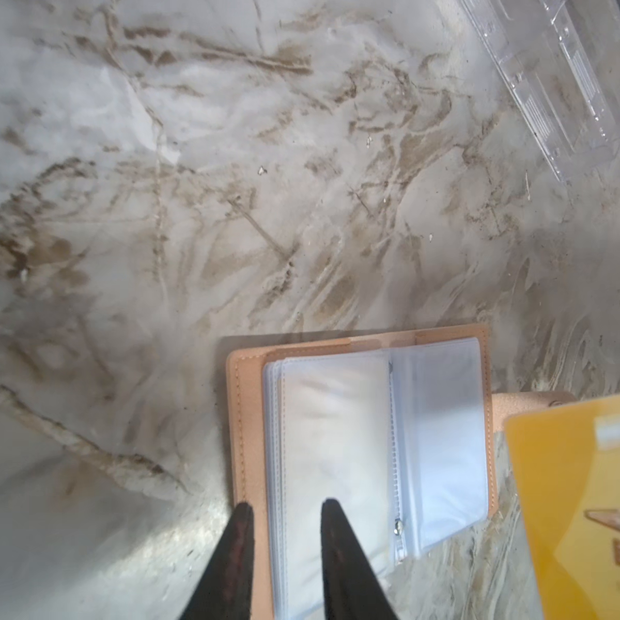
Q: Current distance from fingertips to the gold credit card near column 602, row 484? Round it. Use a full sentence.
A: The gap between the jaw tips and the gold credit card near column 602, row 484 is about 5 in.
